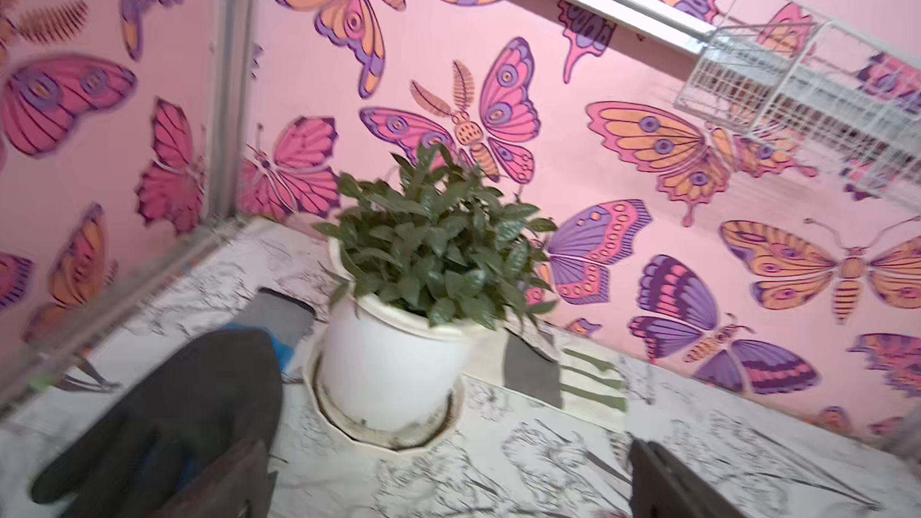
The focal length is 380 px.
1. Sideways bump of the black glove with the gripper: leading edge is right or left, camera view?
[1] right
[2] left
2
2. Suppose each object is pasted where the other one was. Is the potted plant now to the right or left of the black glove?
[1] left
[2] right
1
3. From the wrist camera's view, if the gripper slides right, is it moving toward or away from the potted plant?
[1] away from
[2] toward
1
